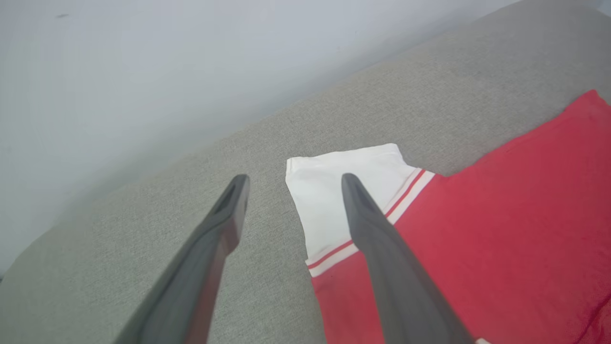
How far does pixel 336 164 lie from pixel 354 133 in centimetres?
5.7

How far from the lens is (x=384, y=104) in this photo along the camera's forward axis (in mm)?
339

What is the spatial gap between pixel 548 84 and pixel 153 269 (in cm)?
59.1

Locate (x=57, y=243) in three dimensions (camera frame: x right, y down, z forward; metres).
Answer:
(-0.329, 0.105, 0.287)

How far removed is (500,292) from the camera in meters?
0.213

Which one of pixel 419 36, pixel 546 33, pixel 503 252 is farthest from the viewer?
pixel 419 36

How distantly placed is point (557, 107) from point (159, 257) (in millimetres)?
556

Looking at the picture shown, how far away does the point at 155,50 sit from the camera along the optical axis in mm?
320

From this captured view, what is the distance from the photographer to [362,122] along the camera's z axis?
0.326 meters

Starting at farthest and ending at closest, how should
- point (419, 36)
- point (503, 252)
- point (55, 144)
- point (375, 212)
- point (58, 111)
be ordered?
1. point (419, 36)
2. point (55, 144)
3. point (58, 111)
4. point (503, 252)
5. point (375, 212)

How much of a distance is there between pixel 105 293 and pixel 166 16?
1.129 ft

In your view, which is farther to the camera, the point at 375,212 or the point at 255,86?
the point at 255,86

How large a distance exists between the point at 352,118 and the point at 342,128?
0.023m

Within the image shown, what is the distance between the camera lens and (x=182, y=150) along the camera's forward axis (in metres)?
0.483

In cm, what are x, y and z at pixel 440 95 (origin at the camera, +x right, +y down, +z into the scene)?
(19.7, -10.0, 33.7)

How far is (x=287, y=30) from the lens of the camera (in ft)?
1.256

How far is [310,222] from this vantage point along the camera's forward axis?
10.22 inches

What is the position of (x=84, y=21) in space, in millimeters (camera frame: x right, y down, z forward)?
(-266, -171, 260)

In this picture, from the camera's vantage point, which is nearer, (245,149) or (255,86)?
(245,149)

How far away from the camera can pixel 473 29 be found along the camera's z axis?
0.421 meters

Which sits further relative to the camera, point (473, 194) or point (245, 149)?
point (245, 149)

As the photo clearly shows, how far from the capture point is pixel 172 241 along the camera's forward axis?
0.266m

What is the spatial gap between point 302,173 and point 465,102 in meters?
0.254
